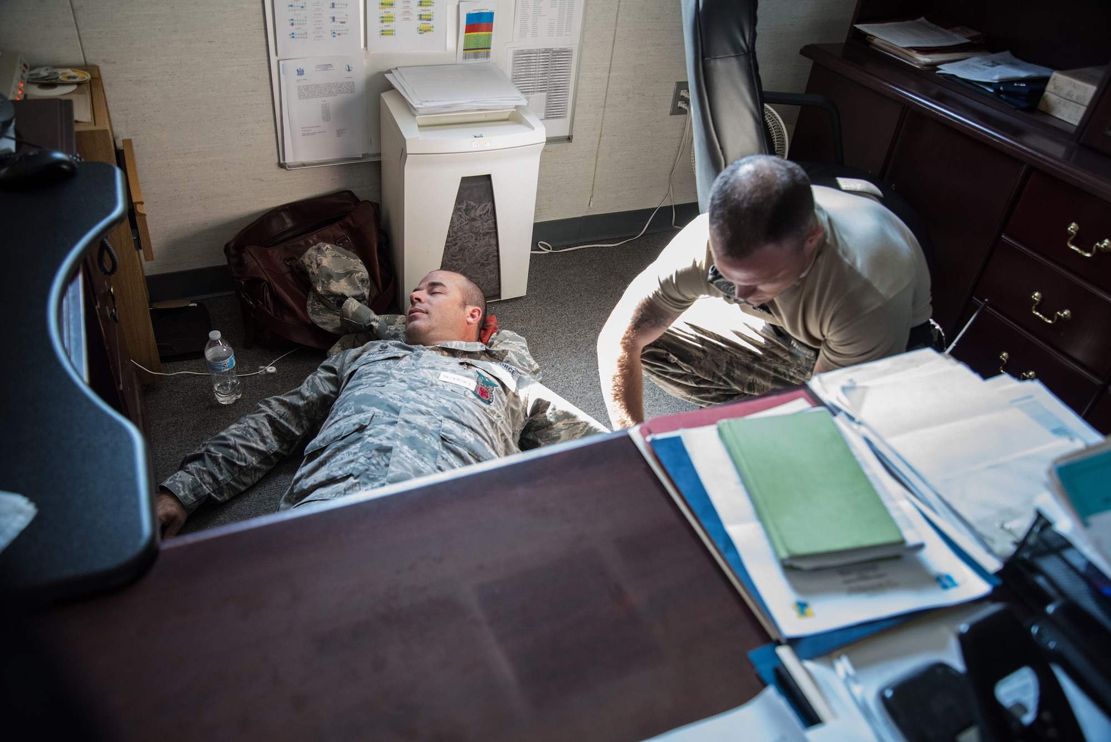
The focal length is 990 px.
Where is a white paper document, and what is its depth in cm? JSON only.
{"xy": [832, 583], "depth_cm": 90.4}
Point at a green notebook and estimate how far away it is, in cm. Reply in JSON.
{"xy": [809, 490], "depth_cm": 95.4}
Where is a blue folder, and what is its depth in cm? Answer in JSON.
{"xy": [731, 557], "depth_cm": 92.9}
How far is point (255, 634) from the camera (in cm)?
86.1
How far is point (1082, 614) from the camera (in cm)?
87.0
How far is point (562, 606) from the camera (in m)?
0.896
